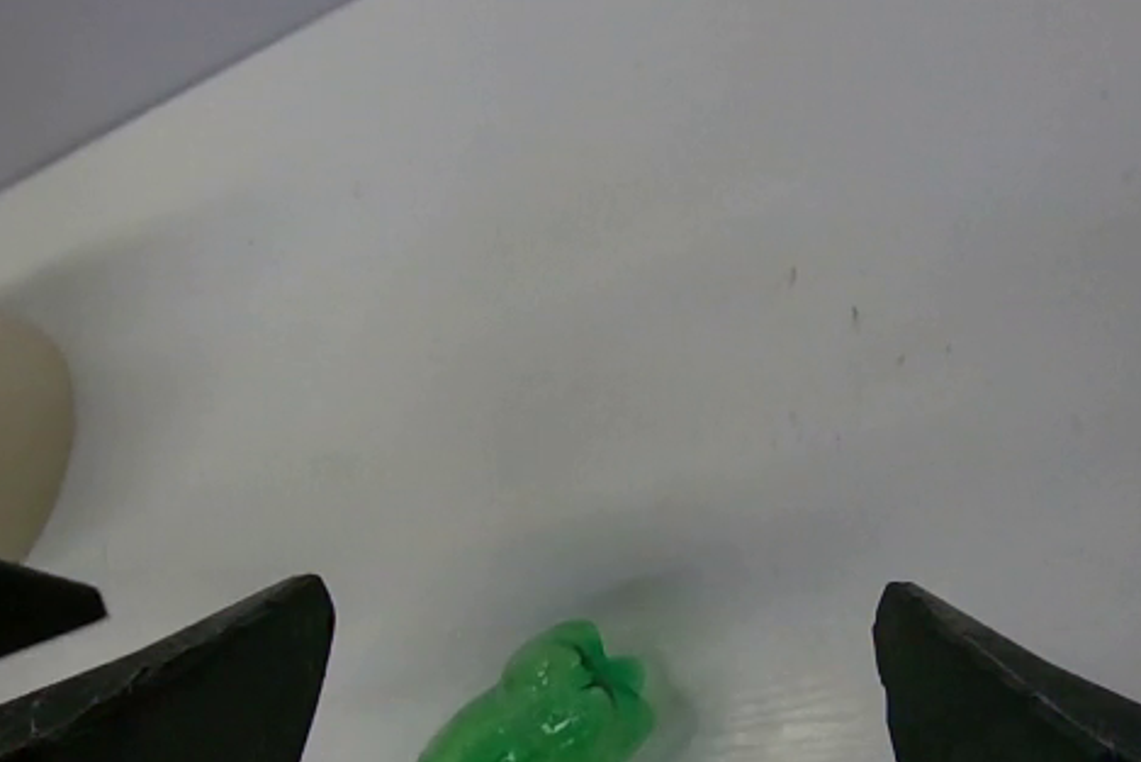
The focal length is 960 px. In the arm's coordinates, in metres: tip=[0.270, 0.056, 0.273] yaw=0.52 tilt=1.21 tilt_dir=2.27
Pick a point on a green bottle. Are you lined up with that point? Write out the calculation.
Green bottle: at (568, 714)
Spot straight below the gripper: (899, 708)
Gap right in the picture: about -0.114 m
Gap up in the picture: about -0.003 m
Picture right, in the arm's axes = (cos(yaw), sin(yaw)) = (cos(0.52), sin(0.52)) = (0.868, 0.497)
Picture up, in the arm's axes = (-sin(yaw), cos(yaw)) = (-0.497, 0.868)
Move = gap right * picture right + gap up * picture up = -0.114 * (0.868, 0.497) + (-0.003) * (-0.497, 0.868) = (-0.097, -0.059) m
Target = tip + move = (0.270, 0.056) + (-0.097, -0.059) = (0.173, -0.003) m
Length of the move = sqrt((-0.097)^2 + (-0.059)^2) = 0.114 m
Lined up (within 0.02 m)? 0.114 >= 0.02, so no
